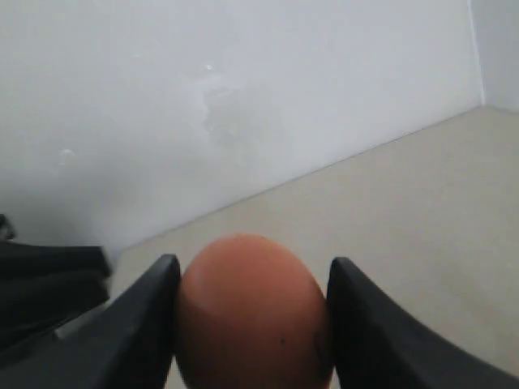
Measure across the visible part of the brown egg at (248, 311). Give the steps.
True size: about 3.8 cm
Edge pixels: (177, 311), (327, 311)
Size in the image = 327 - 177 = 150 px
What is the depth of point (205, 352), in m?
0.091
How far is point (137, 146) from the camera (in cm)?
61.2
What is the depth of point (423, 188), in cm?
54.2
